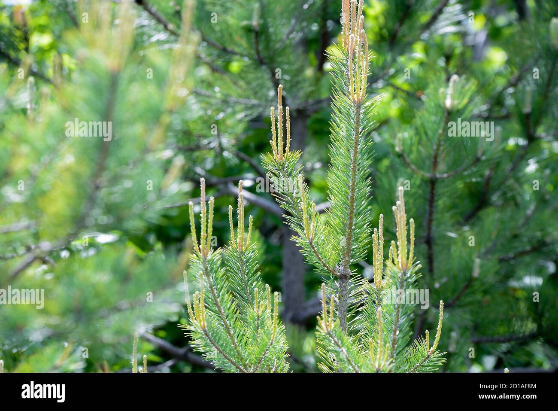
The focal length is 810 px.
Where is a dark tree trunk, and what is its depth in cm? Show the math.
Location: (292, 247)
Edge pixels: (292, 321), (298, 113)
Size in pixels = sqrt((298 - 292)^2 + (321 - 113)^2) = 208 px
True size ≈ 68.8 cm
Depth = focal length * true size / size in pixels = 810 * 68.8 / 208 = 267.9 cm
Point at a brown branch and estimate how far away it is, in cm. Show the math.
Location: (177, 351)
Edge pixels: (141, 334), (213, 367)
Size in pixels = sqrt((213 - 141)^2 + (367 - 334)^2) = 79 px
True size ≈ 23.6 cm
Depth = focal length * true size / size in pixels = 810 * 23.6 / 79 = 242.0 cm
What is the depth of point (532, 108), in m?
2.416
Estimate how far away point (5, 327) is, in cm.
126.2
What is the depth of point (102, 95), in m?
1.196
